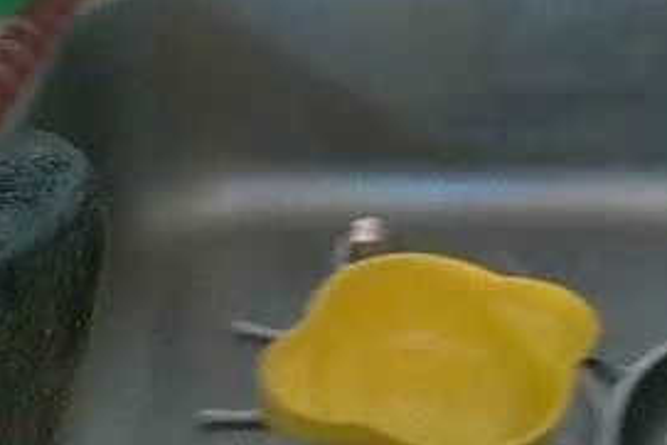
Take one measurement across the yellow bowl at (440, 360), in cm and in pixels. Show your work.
Physical size ≈ 13.0 cm
Edges: (259, 360), (587, 360)
Size in pixels = 587 - 259 = 328 px
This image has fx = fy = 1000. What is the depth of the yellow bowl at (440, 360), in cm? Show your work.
Distance from the camera = focal length · physical size / size in pixels = 1000 · 13.0 / 328 = 39.6 cm
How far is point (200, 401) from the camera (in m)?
0.43
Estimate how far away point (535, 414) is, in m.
0.38
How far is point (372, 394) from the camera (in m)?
0.37
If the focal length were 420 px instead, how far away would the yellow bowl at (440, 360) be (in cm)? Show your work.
Distance from the camera = focal length · physical size / size in pixels = 420 · 13.0 / 328 = 16.6 cm
